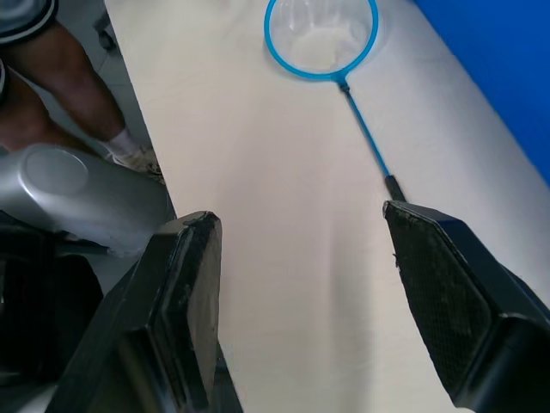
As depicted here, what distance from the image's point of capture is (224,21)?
0.854ft

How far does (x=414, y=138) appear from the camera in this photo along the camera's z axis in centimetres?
18.0

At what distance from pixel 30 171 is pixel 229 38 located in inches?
8.61

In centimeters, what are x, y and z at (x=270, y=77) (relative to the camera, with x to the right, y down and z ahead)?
(-0.3, -8.4, 22.3)

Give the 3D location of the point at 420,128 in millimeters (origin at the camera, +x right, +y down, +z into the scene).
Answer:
(79, -41, 181)

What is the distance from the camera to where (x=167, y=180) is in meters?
0.216

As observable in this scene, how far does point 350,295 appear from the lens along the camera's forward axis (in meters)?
0.162

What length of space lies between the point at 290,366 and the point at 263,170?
0.343 feet

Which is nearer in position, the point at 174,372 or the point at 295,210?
the point at 174,372

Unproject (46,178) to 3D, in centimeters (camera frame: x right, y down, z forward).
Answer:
(-21.4, -2.3, 31.2)

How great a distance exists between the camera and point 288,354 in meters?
0.158

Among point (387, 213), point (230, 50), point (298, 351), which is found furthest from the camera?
point (230, 50)

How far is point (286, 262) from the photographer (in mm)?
174

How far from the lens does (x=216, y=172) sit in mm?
208

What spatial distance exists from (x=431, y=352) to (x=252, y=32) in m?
0.239

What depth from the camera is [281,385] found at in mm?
154

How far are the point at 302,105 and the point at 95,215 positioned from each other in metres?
0.253

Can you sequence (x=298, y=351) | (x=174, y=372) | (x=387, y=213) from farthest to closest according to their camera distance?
(x=298, y=351)
(x=387, y=213)
(x=174, y=372)

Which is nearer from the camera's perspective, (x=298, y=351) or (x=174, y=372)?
(x=174, y=372)

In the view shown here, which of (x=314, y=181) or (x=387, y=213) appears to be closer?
(x=387, y=213)

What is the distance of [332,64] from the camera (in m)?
0.213

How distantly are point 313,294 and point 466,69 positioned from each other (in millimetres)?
154

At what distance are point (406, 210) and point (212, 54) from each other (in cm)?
21.1
